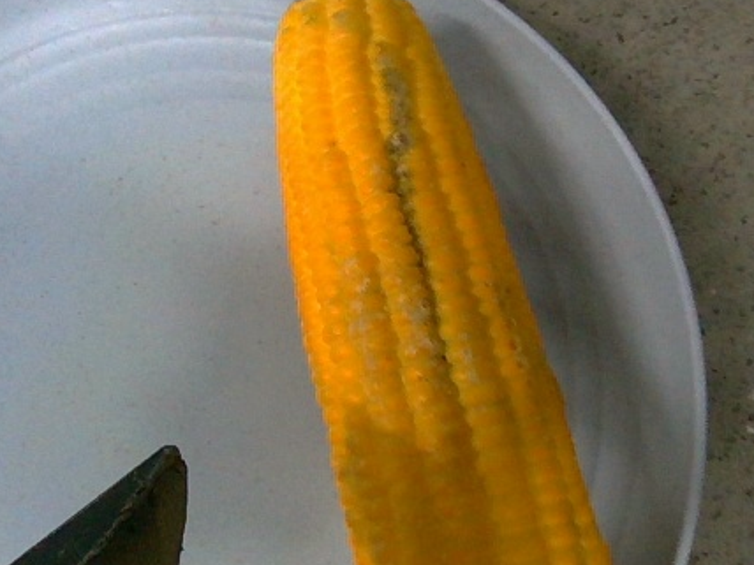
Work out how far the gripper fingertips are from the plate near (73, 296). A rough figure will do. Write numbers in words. One hundred fifteen millimetres
